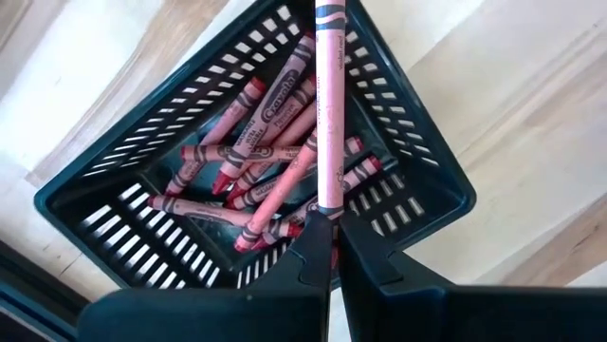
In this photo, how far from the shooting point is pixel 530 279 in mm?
201

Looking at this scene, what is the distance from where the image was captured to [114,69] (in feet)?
0.535

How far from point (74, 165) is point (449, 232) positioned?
0.200 meters

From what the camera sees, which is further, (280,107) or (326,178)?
(280,107)

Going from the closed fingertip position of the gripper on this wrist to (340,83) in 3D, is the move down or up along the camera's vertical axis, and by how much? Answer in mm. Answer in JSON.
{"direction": "up", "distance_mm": 47}

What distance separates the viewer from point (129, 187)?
0.546 ft

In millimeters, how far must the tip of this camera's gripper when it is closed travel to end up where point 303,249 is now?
36

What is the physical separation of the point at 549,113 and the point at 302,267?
175 millimetres

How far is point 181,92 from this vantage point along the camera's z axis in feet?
0.402

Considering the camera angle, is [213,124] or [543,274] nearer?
[213,124]

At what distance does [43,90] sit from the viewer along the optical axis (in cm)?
16.7

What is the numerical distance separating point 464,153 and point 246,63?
128 mm

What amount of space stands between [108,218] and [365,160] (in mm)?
134

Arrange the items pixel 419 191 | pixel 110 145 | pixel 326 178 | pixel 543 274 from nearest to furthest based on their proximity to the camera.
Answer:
pixel 326 178, pixel 110 145, pixel 419 191, pixel 543 274

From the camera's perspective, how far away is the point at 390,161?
16.9cm

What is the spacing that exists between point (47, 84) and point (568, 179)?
300mm

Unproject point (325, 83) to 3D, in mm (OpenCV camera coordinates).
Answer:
(6, -27, 93)

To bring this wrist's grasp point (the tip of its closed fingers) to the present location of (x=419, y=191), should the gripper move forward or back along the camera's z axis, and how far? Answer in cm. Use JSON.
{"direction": "forward", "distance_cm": 3.4}

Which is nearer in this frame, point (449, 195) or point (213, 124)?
point (449, 195)

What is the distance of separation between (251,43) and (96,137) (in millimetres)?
115

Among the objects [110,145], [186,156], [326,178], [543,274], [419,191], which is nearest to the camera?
[326,178]

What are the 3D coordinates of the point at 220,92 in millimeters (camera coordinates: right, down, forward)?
(-42, -40, 152)

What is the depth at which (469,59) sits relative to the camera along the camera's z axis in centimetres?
15.8

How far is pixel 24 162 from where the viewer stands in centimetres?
18.1

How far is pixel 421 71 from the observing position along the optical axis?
160 millimetres

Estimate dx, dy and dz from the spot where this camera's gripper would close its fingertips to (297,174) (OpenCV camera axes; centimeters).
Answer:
(-1.4, -1.9, 4.1)

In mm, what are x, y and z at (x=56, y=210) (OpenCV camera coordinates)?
(-106, 16, 130)
